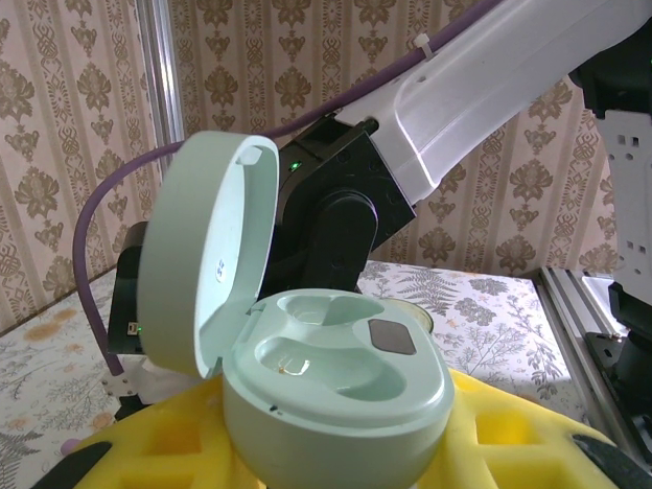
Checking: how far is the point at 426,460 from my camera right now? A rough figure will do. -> It's about 7 centimeters away.
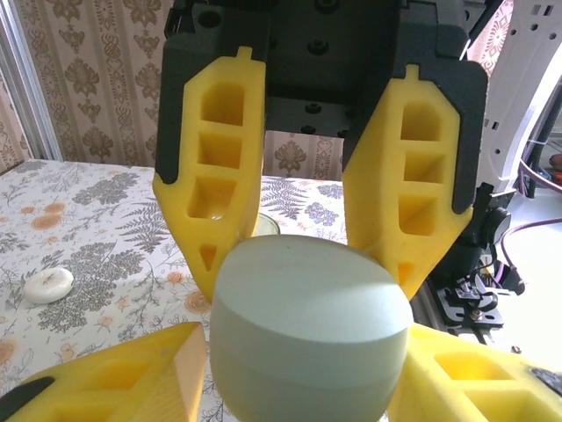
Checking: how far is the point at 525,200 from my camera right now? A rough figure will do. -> It's about 68 centimeters away.
